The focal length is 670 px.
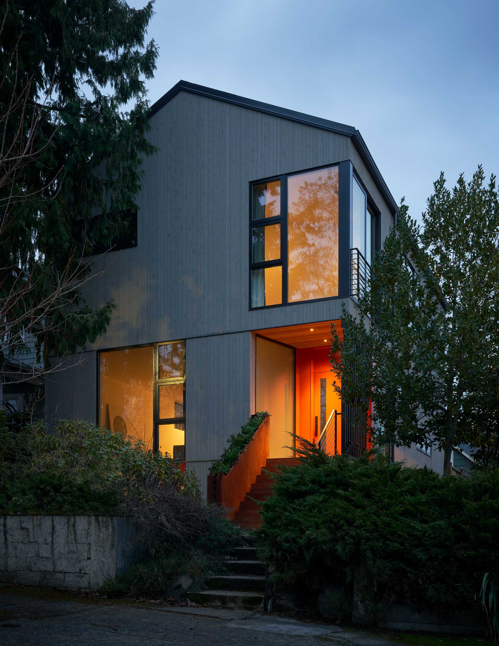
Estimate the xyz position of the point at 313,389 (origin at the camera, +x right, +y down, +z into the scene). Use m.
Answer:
(1.46, 1.52, 15.21)

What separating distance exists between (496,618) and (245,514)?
18.5ft

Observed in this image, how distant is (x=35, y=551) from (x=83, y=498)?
0.93m

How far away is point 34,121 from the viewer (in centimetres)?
921

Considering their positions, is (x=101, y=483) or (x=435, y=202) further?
(x=435, y=202)

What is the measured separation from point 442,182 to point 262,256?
443cm

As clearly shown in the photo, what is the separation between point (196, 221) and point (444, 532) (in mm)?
9503

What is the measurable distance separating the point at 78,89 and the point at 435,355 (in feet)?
30.0

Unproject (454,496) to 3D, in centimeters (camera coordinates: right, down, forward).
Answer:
(206, 174, 673)

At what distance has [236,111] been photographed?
1430 centimetres

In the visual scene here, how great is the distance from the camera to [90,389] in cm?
1520

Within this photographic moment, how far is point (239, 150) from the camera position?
14.1m

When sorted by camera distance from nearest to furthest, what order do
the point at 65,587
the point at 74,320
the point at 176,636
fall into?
the point at 176,636
the point at 65,587
the point at 74,320

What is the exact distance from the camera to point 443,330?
941 centimetres

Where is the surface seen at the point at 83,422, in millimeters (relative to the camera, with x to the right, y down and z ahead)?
(-2492, 1497, 10031)

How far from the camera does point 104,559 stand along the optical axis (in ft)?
26.3

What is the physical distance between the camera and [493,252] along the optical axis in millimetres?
9523

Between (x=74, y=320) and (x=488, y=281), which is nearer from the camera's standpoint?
(x=488, y=281)

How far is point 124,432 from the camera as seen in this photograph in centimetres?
1470

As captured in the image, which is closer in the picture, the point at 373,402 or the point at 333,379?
the point at 373,402

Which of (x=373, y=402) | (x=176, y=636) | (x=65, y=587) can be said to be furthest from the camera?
(x=373, y=402)

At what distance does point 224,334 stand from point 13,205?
4.73m

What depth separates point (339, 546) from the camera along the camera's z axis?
645cm
